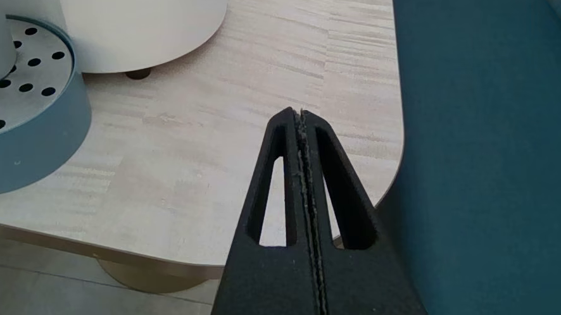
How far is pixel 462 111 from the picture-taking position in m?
0.750

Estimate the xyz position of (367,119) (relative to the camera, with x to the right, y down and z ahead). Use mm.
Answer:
(68, -30, 324)

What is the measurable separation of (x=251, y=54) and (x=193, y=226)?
0.567 ft

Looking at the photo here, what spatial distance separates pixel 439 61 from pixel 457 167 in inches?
10.86

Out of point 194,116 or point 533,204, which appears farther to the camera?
point 533,204

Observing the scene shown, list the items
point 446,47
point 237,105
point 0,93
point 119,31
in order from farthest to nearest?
point 446,47 → point 237,105 → point 119,31 → point 0,93

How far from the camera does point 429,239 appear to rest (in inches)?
22.67

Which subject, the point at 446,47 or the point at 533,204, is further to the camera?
the point at 446,47

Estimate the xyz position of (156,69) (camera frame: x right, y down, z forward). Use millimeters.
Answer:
(-102, -72, 327)

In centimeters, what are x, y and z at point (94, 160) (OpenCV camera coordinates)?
(-12.4, 0.2, 26.5)

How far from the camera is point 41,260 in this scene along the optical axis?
3.139 feet

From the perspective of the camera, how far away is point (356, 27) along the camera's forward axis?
0.402 m

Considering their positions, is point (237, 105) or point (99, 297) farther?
point (99, 297)

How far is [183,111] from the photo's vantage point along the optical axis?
0.303 metres

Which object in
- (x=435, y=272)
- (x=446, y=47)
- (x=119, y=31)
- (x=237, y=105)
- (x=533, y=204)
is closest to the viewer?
(x=119, y=31)

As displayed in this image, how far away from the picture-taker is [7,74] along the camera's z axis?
0.239 meters

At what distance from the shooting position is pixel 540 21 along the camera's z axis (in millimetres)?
975

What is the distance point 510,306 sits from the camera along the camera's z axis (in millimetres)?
531

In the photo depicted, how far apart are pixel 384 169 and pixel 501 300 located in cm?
35.9

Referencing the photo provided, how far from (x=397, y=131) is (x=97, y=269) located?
0.885 metres

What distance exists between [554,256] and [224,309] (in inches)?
25.76

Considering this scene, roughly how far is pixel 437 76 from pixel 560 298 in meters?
0.429

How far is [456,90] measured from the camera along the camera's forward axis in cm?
78.4
